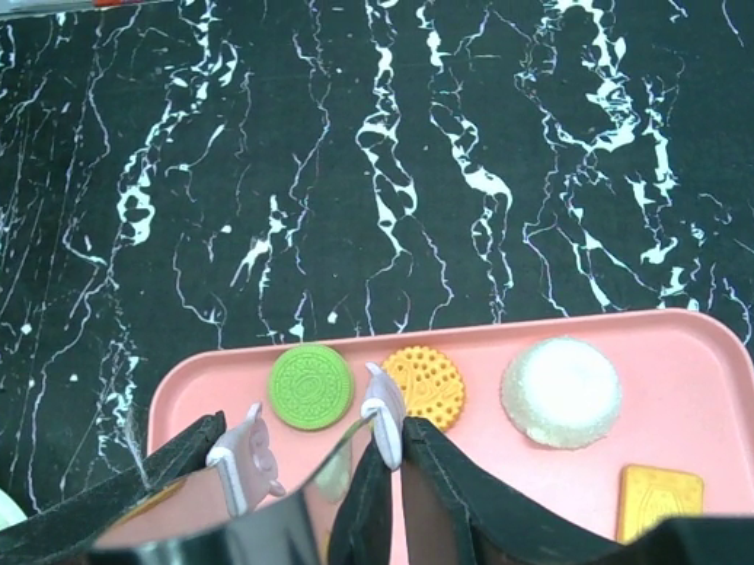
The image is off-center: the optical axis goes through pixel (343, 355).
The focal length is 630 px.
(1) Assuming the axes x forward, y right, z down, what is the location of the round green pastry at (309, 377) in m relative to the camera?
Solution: 0.330, -0.018, 0.011
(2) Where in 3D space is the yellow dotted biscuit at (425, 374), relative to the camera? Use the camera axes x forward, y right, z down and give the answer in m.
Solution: 0.325, 0.042, 0.010
